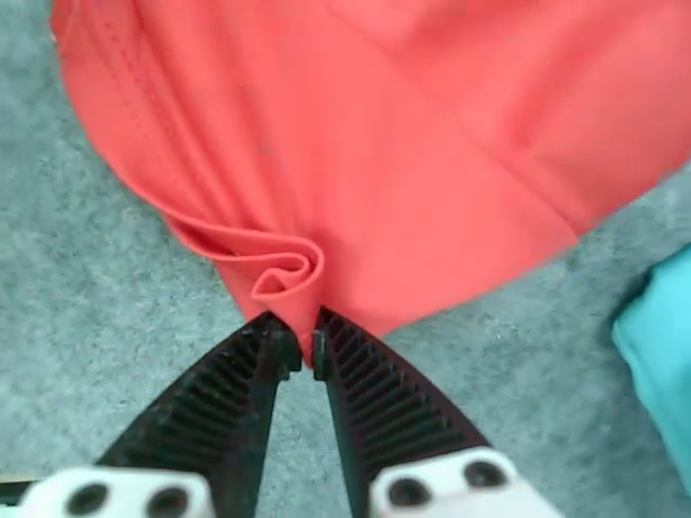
the spot at (330, 315) camera distance	13.4 cm.
farther of the spot at (481, 423) and the spot at (383, 36)	The spot at (481, 423).
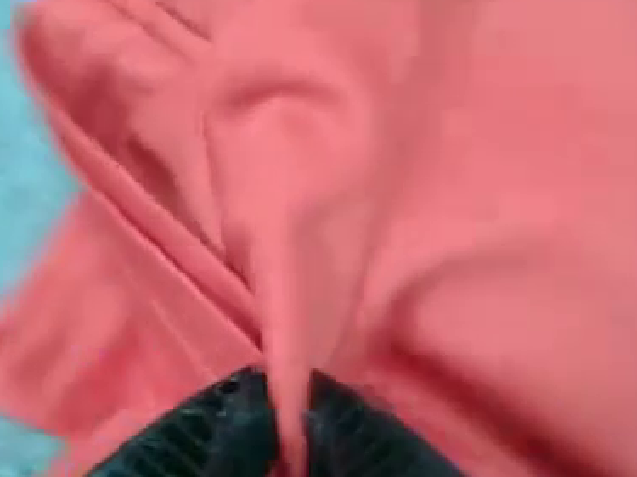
the spot at (386, 189) camera distance	15.6 cm.
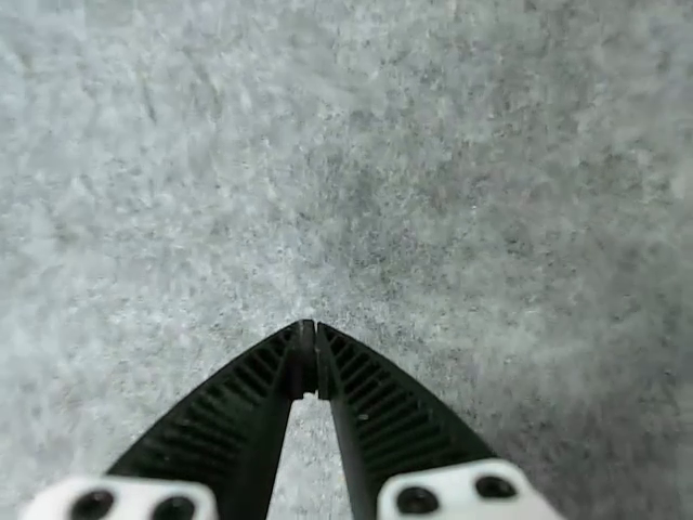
the spot at (679, 283) camera distance	13.9 cm.
